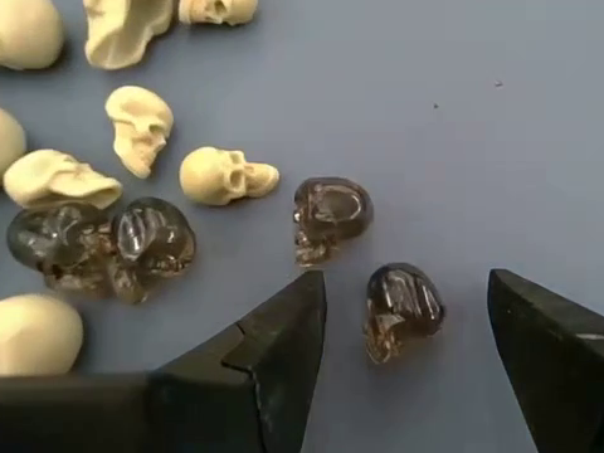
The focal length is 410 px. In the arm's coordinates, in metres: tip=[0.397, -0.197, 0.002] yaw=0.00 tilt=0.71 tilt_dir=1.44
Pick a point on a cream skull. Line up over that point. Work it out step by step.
Cream skull: at (47, 180)
Where the gripper would land: (403, 294)
Offset right in the image ≈ -0.089 m
Offset up in the image ≈ 0.024 m
Image right, in the arm's axes = (cos(yaw), sin(yaw)) = (cos(0.00), sin(0.00)) = (1.000, 0.000)
Image up, in the arm's axes = (-sin(yaw), cos(yaw)) = (0.000, 1.000)
Move = offset right * image right + offset up * image up = -0.089 * (1.000, 0.000) + 0.024 * (0.000, 1.000) = (-0.089, 0.024) m
Goal = tip + move = (0.397, -0.197) + (-0.089, 0.024) = (0.308, -0.173) m
Distance to move = sqrt((-0.089)^2 + 0.024^2) = 0.092 m
Lined up before the move (within 0.02 m)? 0.092 >= 0.02, so no
